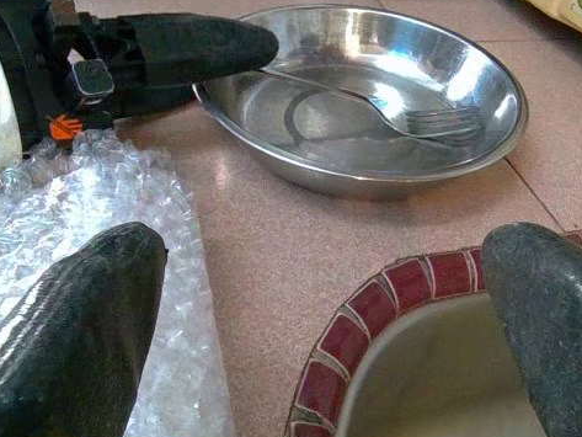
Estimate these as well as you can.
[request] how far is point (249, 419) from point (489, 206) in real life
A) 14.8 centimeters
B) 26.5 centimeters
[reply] A
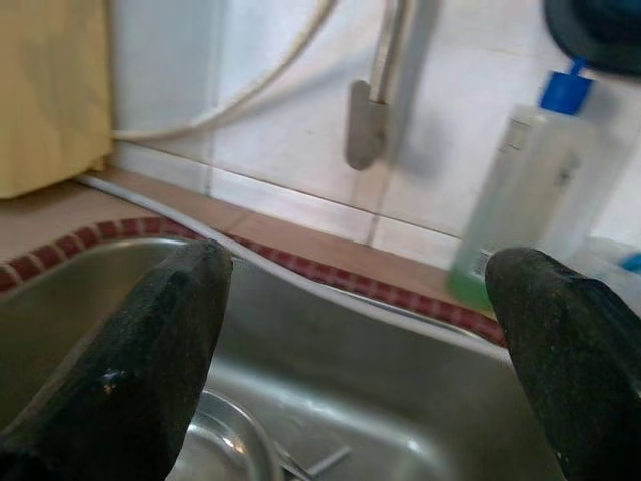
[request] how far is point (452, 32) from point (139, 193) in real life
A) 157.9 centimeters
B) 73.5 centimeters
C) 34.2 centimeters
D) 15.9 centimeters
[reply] C
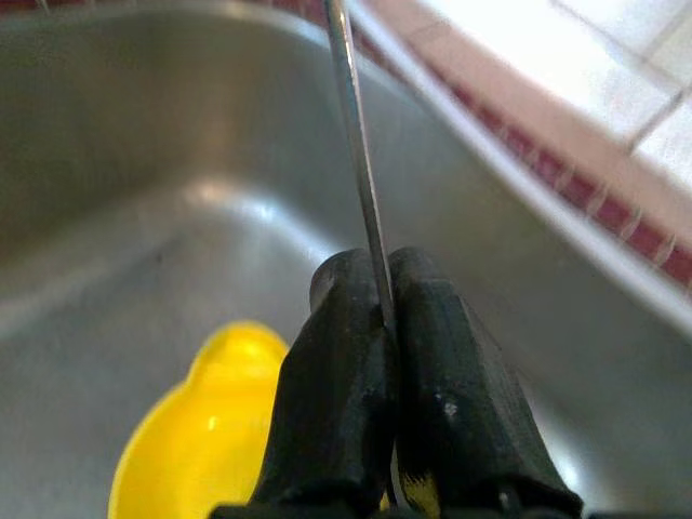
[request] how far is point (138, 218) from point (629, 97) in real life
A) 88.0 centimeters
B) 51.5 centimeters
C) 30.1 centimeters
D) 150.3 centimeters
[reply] C
